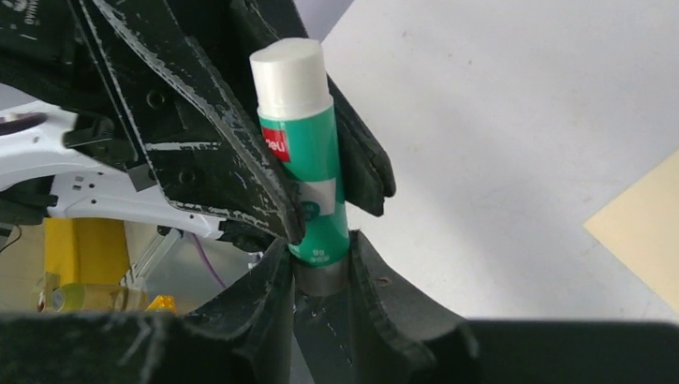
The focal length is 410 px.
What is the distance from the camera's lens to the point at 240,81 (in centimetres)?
16.4

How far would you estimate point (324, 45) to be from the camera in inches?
29.03

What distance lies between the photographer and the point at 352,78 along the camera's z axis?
664mm

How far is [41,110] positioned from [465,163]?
1.425 feet

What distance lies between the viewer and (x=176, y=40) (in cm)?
12.0

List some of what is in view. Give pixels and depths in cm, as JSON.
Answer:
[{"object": "envelope", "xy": [669, 226], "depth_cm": 35.3}]

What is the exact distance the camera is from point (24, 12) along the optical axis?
0.605ft

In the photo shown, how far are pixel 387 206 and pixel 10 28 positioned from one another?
0.436m

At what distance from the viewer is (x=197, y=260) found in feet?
2.635

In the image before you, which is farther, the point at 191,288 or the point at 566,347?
the point at 191,288

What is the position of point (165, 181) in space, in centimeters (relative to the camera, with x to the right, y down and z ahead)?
(-6.7, -0.4, 15.3)

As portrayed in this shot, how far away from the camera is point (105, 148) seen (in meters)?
0.287

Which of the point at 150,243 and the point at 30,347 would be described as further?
the point at 150,243

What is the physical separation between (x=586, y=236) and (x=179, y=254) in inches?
29.51

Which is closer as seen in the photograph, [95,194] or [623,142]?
[623,142]

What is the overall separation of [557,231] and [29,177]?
1.691 ft

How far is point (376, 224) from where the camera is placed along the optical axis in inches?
21.74

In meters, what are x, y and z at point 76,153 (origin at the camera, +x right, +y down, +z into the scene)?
(-0.219, -0.032, 0.327)
